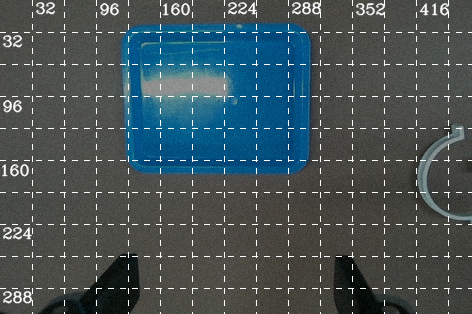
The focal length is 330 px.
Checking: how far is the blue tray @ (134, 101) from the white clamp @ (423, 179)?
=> Close to 549 mm.
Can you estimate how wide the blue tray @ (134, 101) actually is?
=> 333 mm
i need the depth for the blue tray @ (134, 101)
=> That's 610 mm.
